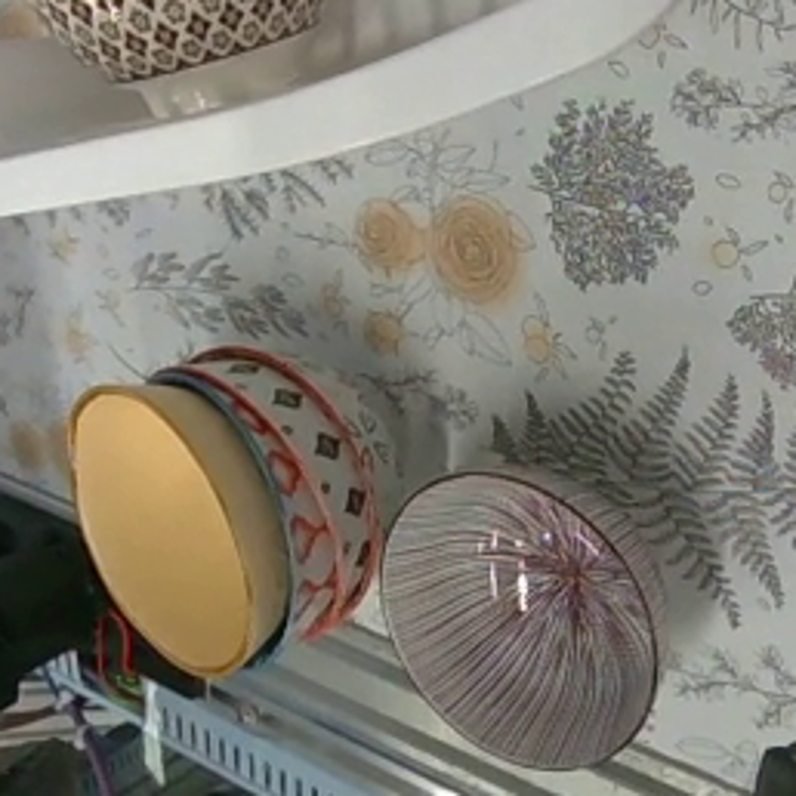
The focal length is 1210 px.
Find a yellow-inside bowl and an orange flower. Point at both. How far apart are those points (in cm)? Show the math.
Yellow-inside bowl: pixel (174, 501), depth: about 43.1 cm
Orange flower: pixel (476, 239), depth: about 44.4 cm
Difference across the image: about 14.5 cm
Depth difference = 44.4 - 43.1 = 1.3 cm
Total distance = sqrt(difference across the image^2 + depth difference^2) = sqrt(14.5^2 + 1.3^2) = 14.6 cm
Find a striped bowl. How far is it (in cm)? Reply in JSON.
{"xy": [522, 593], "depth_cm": 47.2}
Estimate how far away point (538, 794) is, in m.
0.53
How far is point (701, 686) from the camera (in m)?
0.46
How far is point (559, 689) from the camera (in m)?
0.46
